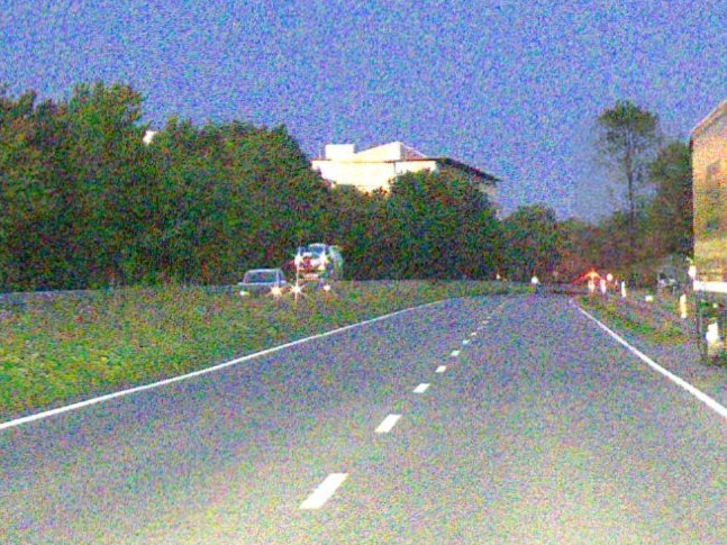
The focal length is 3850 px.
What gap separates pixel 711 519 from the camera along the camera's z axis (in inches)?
929

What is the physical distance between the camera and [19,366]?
1638 inches

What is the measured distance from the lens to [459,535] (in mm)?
22101

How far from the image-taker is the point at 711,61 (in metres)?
52.5

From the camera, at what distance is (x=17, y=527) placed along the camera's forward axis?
22.7m
